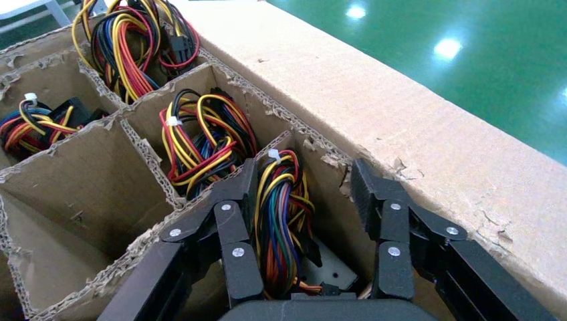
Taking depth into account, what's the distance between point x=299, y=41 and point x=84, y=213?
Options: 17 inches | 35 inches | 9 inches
9 inches
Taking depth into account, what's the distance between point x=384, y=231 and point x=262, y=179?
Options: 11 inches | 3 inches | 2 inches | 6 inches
3 inches
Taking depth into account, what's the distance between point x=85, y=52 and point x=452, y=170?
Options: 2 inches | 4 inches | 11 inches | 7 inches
11 inches
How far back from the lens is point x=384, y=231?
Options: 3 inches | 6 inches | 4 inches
4 inches
